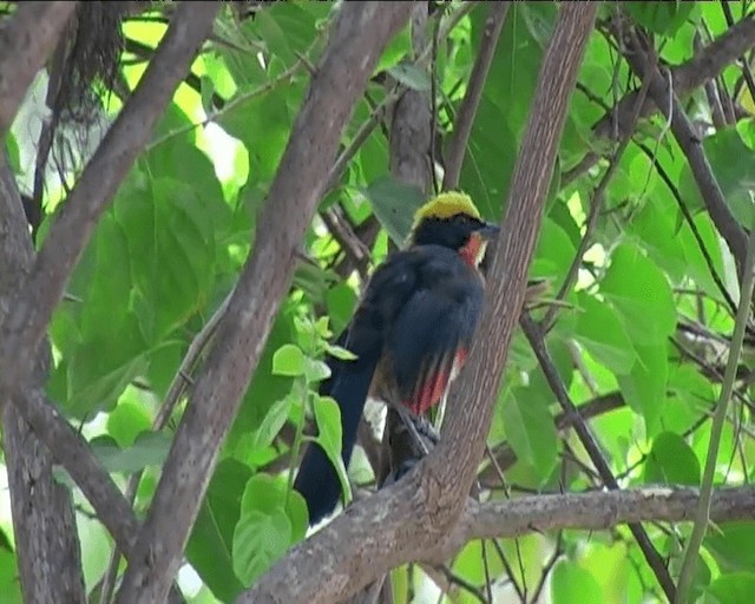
**Question:** What's the camera's distance to the thin twig at <595, 212>?
**Answer:** I'd estimate 122.4 cm.

**Question:** What's the camera's distance to the bird at <405, 333>?
**Answer:** I'd estimate 137.4 cm.

**Question:** What's the camera's distance to the diagonal branch at <592, 450>?
**Answer:** I'd estimate 127.9 cm.

**Question:** What's the camera's distance to pixel <63, 107>?
**Answer:** I'd estimate 99.1 cm.

**Question:** What's the camera's distance to pixel <638, 497>?
**Answer:** I'd estimate 112.6 cm.

